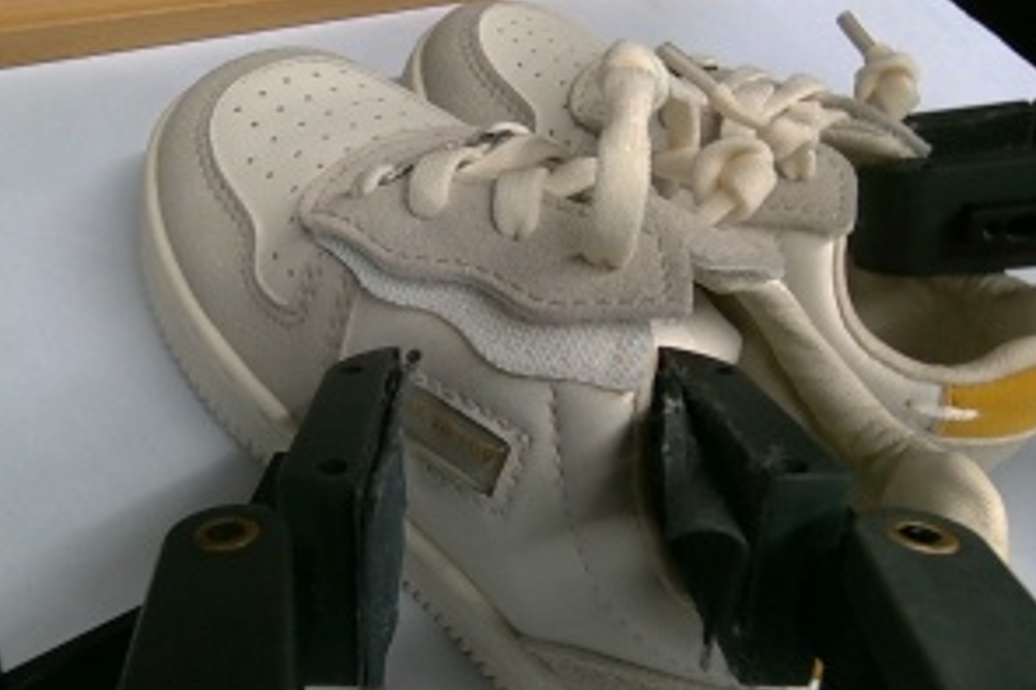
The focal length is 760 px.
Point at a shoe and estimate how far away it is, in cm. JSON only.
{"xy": [365, 225], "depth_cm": 10.2}
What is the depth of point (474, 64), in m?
0.172
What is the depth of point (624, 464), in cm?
8.9
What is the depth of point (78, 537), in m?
0.124
